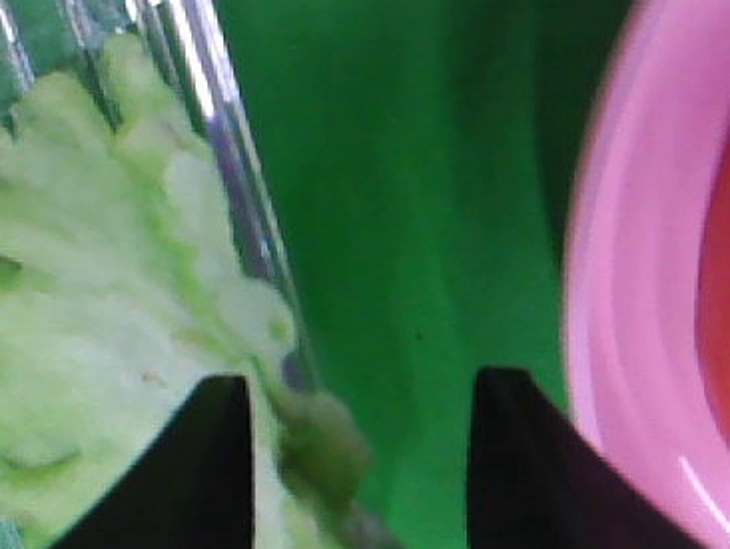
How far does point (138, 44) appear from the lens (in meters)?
0.151

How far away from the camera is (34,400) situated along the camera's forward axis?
6.72 inches

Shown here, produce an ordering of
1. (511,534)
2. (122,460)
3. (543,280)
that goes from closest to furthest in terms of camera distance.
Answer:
(122,460) → (511,534) → (543,280)

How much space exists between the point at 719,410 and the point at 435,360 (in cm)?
4.6

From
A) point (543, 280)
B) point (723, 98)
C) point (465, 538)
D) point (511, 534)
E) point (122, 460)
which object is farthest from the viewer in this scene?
point (465, 538)

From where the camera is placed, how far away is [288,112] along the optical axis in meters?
0.155

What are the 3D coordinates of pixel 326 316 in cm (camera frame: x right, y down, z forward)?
(-0.7, 0.7, 16.8)

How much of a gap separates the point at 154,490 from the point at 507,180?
83mm

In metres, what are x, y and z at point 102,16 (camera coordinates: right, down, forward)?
(-0.041, -0.040, 0.149)

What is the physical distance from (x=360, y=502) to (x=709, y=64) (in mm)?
97

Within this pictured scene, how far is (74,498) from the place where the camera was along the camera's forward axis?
9.0 centimetres

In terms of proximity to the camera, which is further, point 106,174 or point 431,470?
point 431,470

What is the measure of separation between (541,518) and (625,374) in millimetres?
52

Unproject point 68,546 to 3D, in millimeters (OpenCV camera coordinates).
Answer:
(-24, 22, 83)

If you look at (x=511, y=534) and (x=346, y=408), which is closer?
(x=511, y=534)

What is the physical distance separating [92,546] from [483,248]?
0.094 m

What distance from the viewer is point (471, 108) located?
15.4 centimetres

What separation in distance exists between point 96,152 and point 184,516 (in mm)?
74

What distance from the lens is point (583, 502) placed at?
0.319ft

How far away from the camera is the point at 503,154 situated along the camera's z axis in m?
0.157

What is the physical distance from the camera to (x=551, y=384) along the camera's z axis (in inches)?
4.45

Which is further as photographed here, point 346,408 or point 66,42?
point 346,408

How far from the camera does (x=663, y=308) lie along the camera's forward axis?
0.502ft
